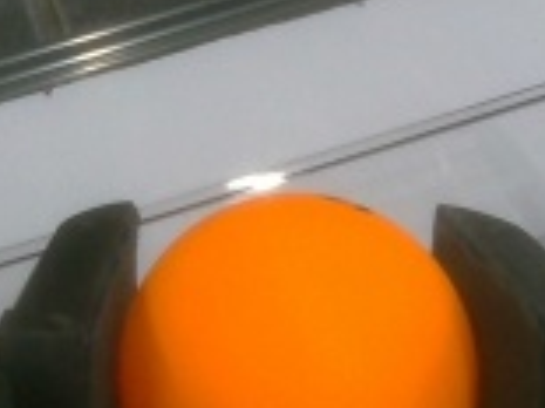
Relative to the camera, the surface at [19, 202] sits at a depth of 24.6 cm.
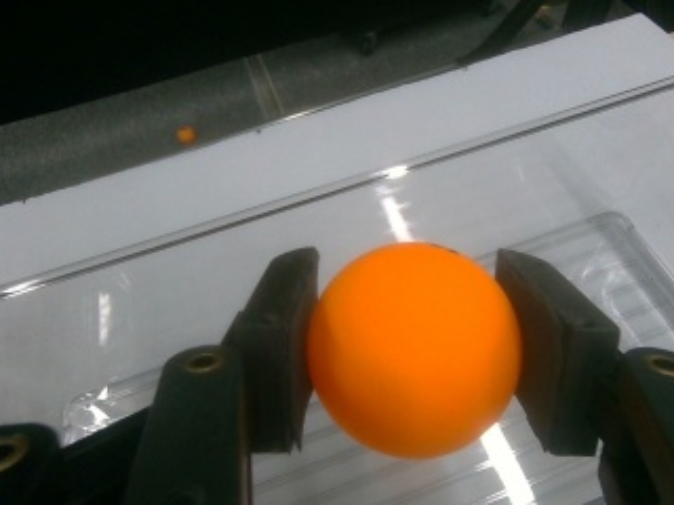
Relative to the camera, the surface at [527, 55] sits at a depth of 26.7 cm.
